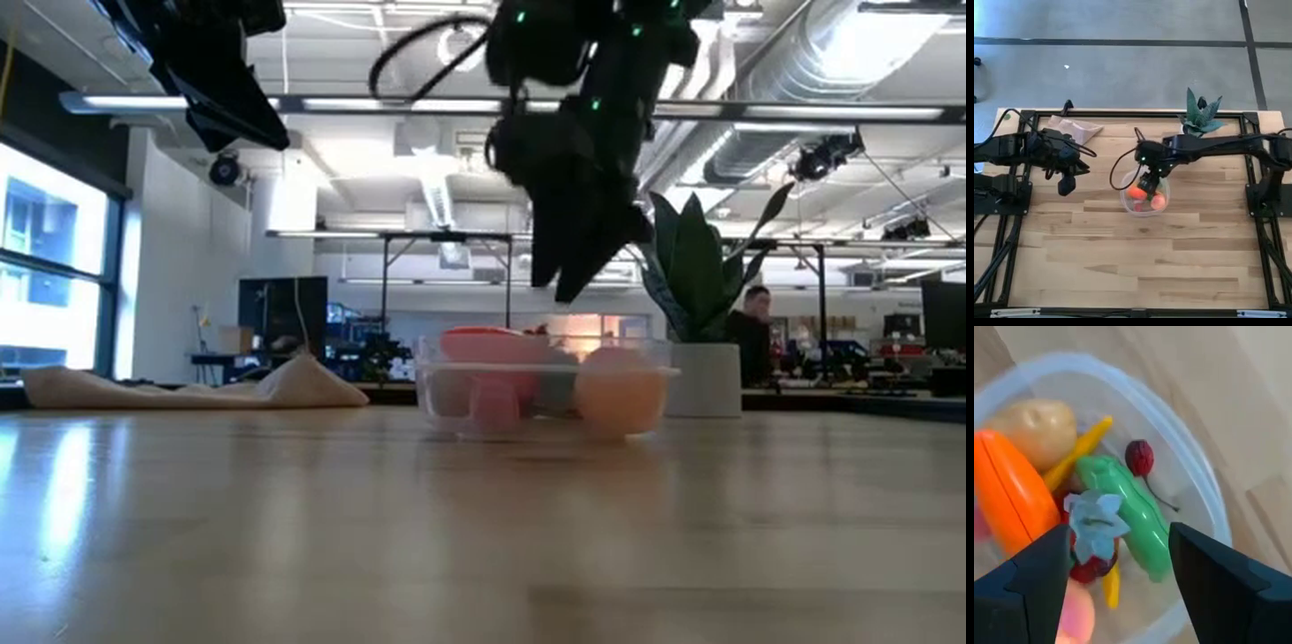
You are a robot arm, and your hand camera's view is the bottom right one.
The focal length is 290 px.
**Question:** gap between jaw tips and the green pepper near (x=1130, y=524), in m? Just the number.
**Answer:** 0.059

